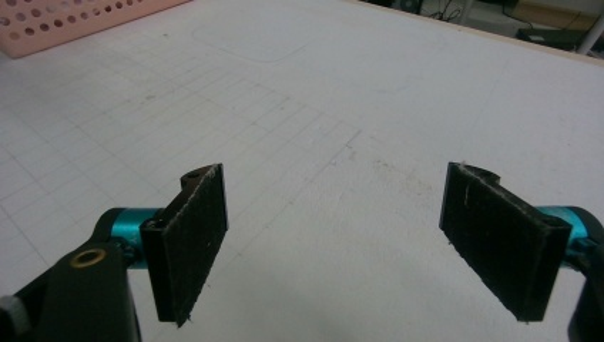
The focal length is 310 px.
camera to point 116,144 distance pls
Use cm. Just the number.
24.7
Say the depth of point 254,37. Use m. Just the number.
0.384
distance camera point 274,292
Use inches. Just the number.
6.5
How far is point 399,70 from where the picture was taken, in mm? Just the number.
329
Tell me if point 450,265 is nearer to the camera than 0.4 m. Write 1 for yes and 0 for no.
1
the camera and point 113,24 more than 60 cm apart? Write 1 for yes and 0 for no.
0
